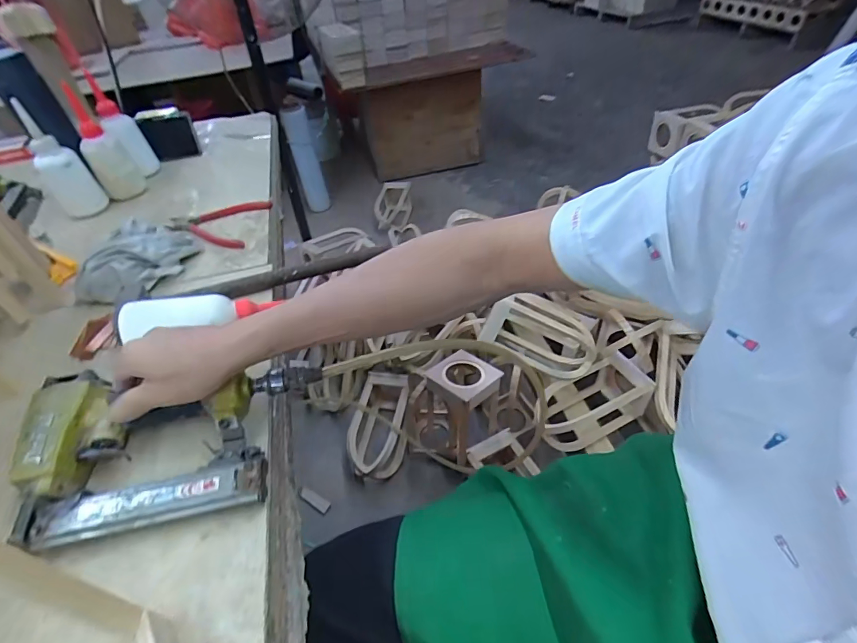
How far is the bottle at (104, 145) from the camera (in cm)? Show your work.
Edge pixels: (60, 83), (136, 197)
Actual size across the line of sight ≈ 22.2 cm
Size in pixels = √((136 - 60)² + (197 - 83)²) = 137 px
Focal length ≈ 440 px
Depth = focal length × actual size / size in pixels = 440 × 22.2 / 137 = 71.3 cm
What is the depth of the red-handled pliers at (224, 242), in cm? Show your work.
Edge pixels: (170, 227), (272, 205)
Actual size across the line of sight ≈ 15.5 cm
Size in pixels = √((272 - 170)² + (227 - 205)²) = 104 px
Depth = focal length × actual size / size in pixels = 440 × 15.5 / 104 = 65.6 cm
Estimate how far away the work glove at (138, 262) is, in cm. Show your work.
Edge pixels: (75, 300), (190, 233)
Actual size across the line of sight ≈ 17.2 cm
Size in pixels = √((190 - 75)² + (300 - 233)²) = 133 px
Depth = focal length × actual size / size in pixels = 440 × 17.2 / 133 = 56.9 cm
